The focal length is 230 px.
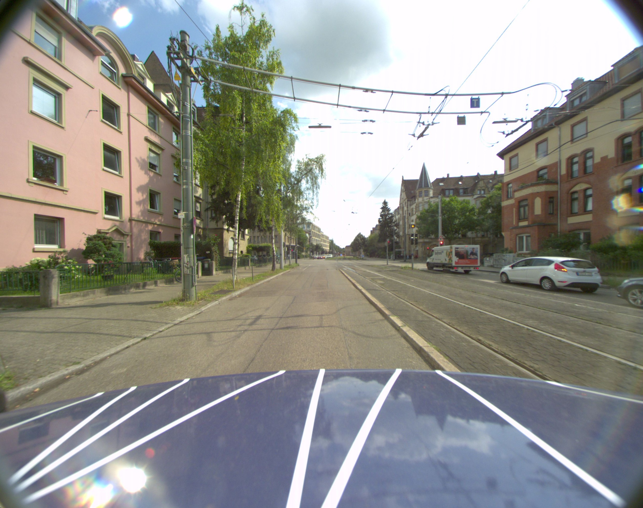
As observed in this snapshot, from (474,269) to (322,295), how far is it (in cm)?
1442

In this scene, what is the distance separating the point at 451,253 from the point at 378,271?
5.82 m

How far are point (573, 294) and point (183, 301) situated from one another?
48.0 ft

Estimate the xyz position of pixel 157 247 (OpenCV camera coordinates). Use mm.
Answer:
(-11368, -599, 15500)

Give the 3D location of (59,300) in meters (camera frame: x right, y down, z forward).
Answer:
(-7.58, 1.26, 6.50)

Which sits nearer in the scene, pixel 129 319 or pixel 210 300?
pixel 129 319

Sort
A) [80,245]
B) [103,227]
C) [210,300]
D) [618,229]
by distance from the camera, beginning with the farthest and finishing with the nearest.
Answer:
[618,229]
[103,227]
[80,245]
[210,300]

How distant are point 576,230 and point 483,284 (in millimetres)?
19224

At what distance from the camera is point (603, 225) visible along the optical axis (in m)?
18.9

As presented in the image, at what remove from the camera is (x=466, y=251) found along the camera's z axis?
17.3m

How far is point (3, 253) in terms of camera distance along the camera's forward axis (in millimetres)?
9571

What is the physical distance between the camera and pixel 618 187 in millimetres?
18037

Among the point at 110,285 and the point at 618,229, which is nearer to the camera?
the point at 110,285

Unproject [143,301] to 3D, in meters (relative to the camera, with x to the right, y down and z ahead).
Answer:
(-6.28, 1.57, 7.88)

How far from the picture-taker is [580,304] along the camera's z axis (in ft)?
22.6

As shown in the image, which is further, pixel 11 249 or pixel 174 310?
pixel 11 249

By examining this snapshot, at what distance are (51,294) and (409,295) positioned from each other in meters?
10.9

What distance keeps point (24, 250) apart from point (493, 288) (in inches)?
833

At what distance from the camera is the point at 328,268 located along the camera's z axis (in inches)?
986

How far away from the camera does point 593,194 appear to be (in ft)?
64.5

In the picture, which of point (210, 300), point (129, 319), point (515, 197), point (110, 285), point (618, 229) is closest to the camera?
point (129, 319)

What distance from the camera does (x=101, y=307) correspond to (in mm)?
6950

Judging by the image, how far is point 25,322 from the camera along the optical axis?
17.8 feet
